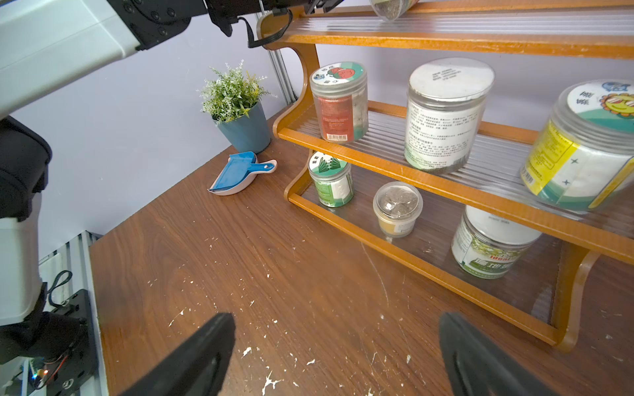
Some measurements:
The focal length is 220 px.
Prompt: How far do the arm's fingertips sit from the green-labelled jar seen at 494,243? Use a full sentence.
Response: Measured at the fingertips, my distance to the green-labelled jar seen at 494,243 is 27.0 cm.

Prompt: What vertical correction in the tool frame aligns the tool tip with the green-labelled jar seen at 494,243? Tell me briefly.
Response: The gripper should go 7.8 cm down.

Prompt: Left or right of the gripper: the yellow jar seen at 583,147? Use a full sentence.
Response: To center on the yellow jar seen at 583,147, the arm must translate right.

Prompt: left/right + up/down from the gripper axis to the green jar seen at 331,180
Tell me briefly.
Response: The gripper should go 1.0 cm right and 6.9 cm down.

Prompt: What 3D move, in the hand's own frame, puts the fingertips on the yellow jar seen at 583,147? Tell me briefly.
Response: You'd move 21.2 cm right, 4.2 cm up and 12.0 cm forward.

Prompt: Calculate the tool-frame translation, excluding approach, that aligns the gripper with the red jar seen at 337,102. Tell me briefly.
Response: Shift 1.7 cm right and 6.1 cm up.

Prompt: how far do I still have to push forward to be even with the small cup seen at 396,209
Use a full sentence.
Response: Measured along the approach axis, the fingertips are short of the small cup seen at 396,209 by 26.5 cm.

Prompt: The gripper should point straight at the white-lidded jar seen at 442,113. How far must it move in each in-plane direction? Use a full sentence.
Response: The lateral and vertical move bringing the gripper in line with the white-lidded jar seen at 442,113 is 12.1 cm right and 5.9 cm up.

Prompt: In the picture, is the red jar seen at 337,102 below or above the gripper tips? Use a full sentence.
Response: In the picture, the red jar seen at 337,102 is above the gripper tips.

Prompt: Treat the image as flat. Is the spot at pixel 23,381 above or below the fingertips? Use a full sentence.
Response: In the image, the spot at pixel 23,381 is below the fingertips.

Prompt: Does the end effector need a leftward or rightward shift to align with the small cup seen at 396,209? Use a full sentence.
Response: To grasp the small cup seen at 396,209, the jaws have to slide right.

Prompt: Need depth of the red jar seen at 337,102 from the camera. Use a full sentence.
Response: The photo places the red jar seen at 337,102 at a depth of 31.5 cm.

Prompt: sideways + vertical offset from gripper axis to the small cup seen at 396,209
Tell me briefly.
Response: Go 11.9 cm right and 9.3 cm down.

